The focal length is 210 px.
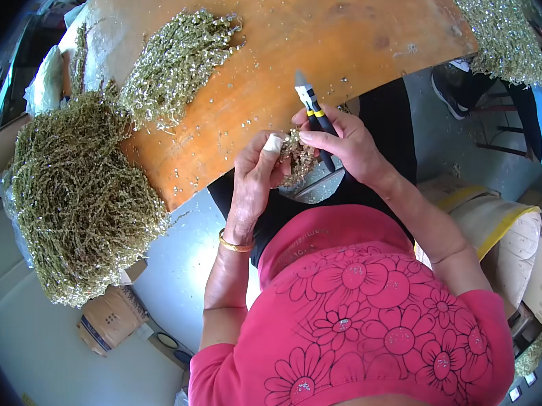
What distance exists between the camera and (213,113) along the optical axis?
317 mm

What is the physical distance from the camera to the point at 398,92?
378mm

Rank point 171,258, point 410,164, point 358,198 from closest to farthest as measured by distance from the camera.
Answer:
1. point 410,164
2. point 358,198
3. point 171,258

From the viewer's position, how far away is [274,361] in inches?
5.87

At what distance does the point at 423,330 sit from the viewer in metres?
0.122

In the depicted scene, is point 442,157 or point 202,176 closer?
point 202,176

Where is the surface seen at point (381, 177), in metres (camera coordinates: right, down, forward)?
(0.127, -0.030, 0.221)

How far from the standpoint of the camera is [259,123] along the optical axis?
31.3cm

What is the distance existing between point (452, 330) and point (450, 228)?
0.179m

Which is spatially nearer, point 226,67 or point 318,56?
point 318,56

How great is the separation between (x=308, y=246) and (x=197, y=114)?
28.4 cm

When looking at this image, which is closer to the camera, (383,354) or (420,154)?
(383,354)

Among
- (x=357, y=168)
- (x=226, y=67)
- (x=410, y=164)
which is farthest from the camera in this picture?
(x=410, y=164)

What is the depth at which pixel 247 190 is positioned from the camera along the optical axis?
0.242 m

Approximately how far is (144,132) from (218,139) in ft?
0.542

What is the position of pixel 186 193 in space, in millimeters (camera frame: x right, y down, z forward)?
(-155, -18, 369)

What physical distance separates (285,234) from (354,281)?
0.660 feet

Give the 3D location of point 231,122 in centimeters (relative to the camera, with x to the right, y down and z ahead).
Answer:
(-6.4, -12.9, 32.0)

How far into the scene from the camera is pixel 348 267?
203 mm

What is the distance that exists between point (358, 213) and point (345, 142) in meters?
0.170

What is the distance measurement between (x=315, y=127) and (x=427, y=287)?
0.737 feet

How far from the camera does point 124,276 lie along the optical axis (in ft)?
3.526

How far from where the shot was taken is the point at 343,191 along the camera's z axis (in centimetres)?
48.3
